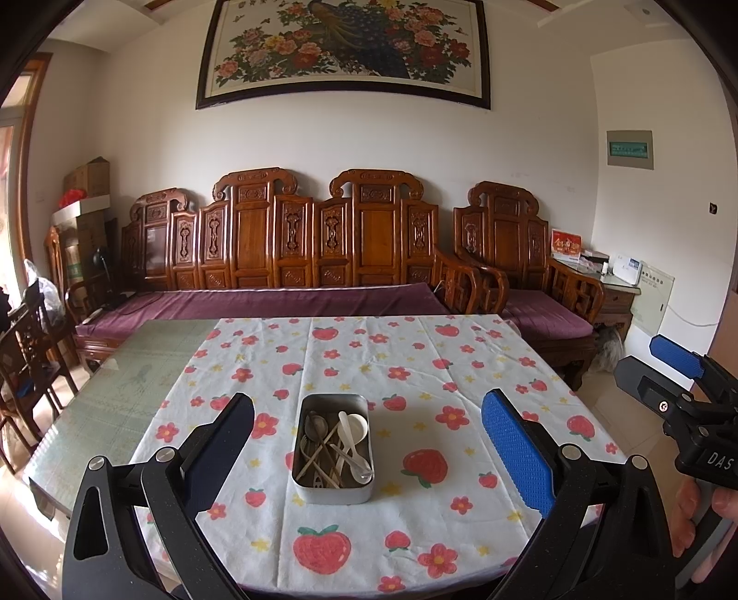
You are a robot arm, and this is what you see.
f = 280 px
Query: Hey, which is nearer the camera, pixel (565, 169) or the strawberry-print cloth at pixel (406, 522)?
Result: the strawberry-print cloth at pixel (406, 522)
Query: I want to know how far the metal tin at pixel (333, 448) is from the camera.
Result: approximately 0.45 m
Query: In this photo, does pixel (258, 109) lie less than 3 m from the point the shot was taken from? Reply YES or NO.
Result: YES
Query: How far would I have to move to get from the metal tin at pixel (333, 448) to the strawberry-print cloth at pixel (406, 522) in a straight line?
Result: approximately 0.18 m
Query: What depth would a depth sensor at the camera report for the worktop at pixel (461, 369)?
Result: approximately 0.69 m
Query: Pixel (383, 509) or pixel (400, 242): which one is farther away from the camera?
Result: pixel (400, 242)
